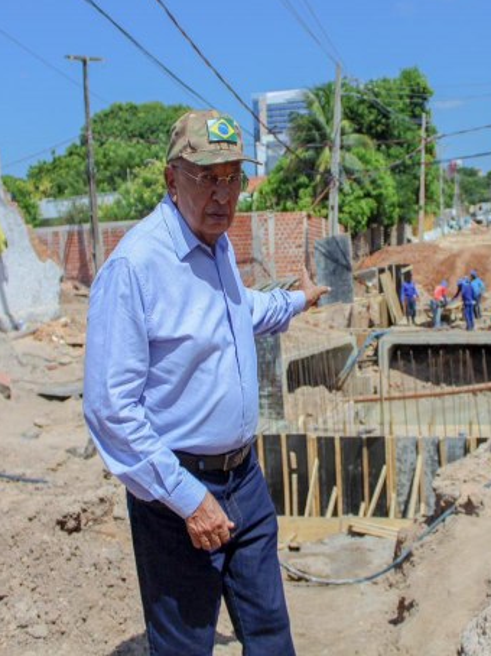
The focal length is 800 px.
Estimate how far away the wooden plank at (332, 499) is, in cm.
823.8
